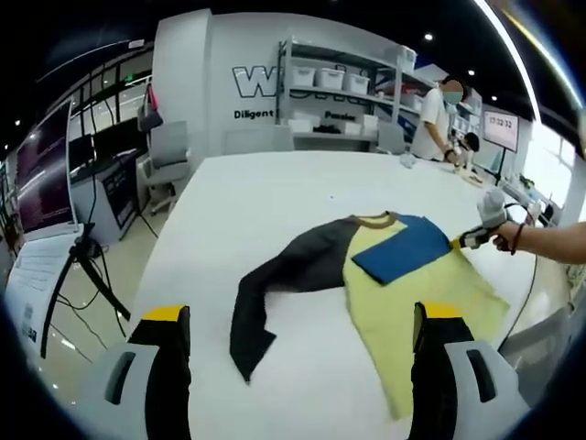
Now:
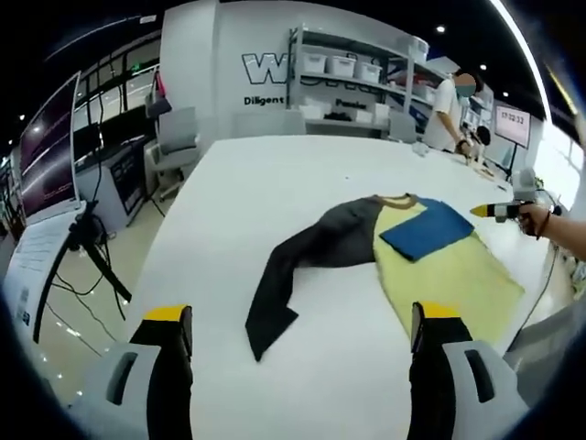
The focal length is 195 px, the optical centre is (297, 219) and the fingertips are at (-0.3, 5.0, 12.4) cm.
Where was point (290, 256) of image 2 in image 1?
[258, 282]
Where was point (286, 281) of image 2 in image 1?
[260, 305]
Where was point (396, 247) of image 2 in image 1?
[368, 271]
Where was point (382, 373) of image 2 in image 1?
[353, 394]
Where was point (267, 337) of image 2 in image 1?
[250, 357]
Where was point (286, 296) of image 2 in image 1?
[262, 318]
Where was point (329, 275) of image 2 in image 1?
[298, 299]
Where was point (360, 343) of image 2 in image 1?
[330, 365]
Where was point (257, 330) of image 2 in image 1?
[240, 351]
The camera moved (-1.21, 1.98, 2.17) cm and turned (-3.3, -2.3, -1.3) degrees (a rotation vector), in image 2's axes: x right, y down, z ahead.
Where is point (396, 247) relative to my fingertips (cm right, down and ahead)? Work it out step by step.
Same point in image 1: (368, 271)
Lens distortion: too large to triangulate
Depth by eye: about 31.1 cm
Right of the camera: about 17.7 cm
Down from the camera: about 5.0 cm
From the fingertips = (right, down, depth) - fingertips = (17.7, 5.0, 31.1) - (-0.3, 5.0, 12.4) = (18.0, 0.0, 18.7) cm
Between the fingers? no
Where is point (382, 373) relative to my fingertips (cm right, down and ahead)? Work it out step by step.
Same point in image 1: (353, 394)
Lens distortion: too large to triangulate
Depth by eye: about 15.3 cm
Right of the camera: about 9.6 cm
Down from the camera: about 17.4 cm
From the fingertips = (right, down, depth) - fingertips = (9.6, 17.4, 15.3) - (-0.3, 5.0, 12.4) = (9.9, 12.4, 2.9) cm
Between the fingers? no
